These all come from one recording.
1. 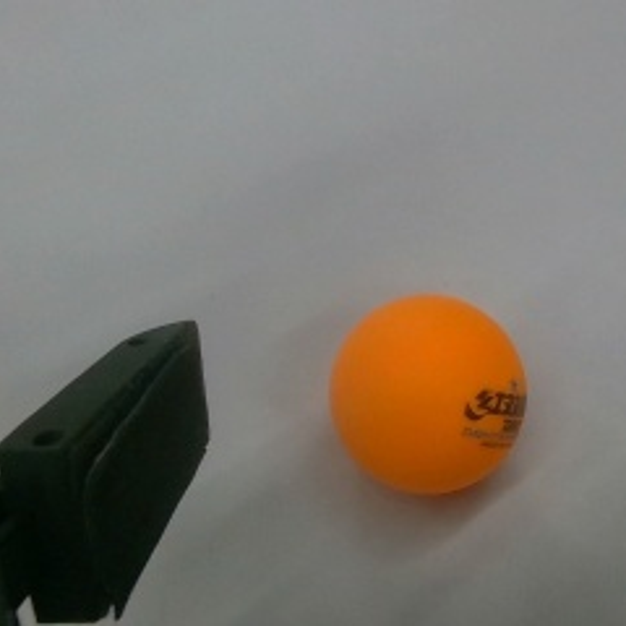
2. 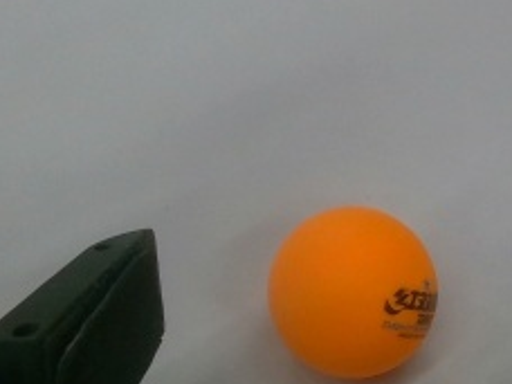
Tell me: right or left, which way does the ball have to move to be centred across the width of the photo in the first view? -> left
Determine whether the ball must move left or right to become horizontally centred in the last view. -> left
